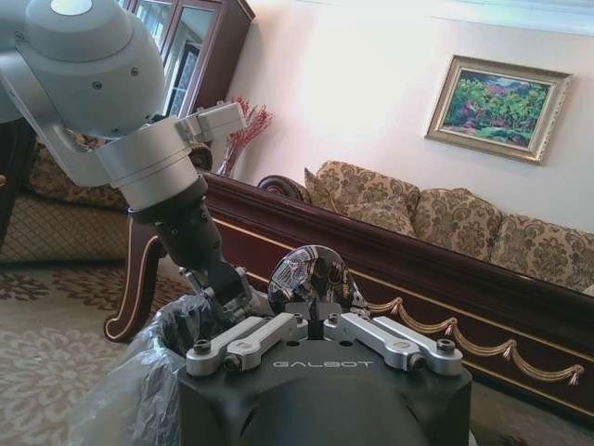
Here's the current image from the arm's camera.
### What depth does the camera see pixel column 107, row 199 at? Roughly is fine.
1.3 metres

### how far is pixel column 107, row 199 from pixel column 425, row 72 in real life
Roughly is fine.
2.5 metres

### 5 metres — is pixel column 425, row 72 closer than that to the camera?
yes

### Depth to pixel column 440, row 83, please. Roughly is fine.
2.8 metres

